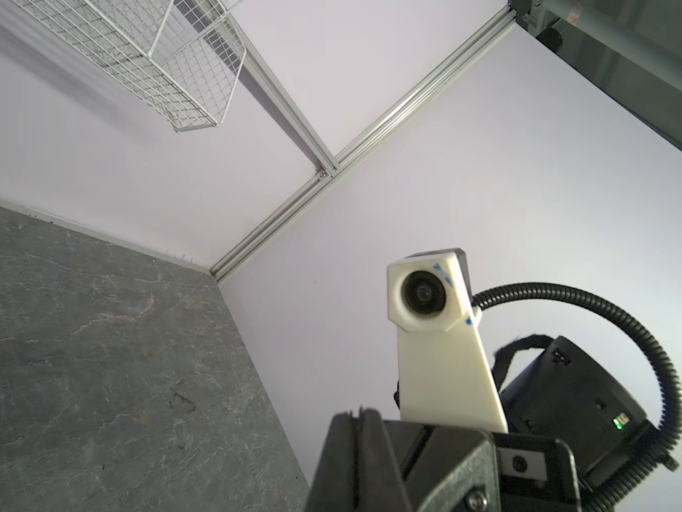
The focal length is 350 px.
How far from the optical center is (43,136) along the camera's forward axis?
0.48 m

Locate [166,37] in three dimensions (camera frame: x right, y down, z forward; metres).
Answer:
(-0.233, -0.274, 0.459)

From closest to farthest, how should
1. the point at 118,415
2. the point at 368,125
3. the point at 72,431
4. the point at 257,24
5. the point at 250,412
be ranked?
the point at 72,431 → the point at 118,415 → the point at 257,24 → the point at 250,412 → the point at 368,125

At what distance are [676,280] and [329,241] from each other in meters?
0.67

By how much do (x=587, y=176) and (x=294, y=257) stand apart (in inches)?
25.79

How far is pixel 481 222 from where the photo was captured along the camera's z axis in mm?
743

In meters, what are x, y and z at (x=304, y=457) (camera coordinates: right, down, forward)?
(-0.070, 0.364, 0.709)

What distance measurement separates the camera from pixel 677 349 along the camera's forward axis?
1.968 feet

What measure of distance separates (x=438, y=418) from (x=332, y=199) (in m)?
0.73

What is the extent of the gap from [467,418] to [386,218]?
0.67 meters

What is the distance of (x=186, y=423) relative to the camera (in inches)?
20.64

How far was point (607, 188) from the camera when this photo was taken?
27.02 inches

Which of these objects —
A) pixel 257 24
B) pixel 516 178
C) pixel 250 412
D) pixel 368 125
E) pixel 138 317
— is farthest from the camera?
pixel 368 125

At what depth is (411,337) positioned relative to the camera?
17.1cm

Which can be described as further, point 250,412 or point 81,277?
point 250,412

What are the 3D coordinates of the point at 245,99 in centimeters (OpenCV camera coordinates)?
(-17.0, -26.4, 62.0)

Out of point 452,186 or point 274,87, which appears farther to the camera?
point 452,186

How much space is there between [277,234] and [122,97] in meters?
0.44

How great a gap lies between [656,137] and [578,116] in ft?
0.48

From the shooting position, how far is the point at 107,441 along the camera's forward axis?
1.355 ft

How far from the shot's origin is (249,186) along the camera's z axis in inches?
30.77

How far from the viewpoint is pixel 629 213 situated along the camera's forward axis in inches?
26.20
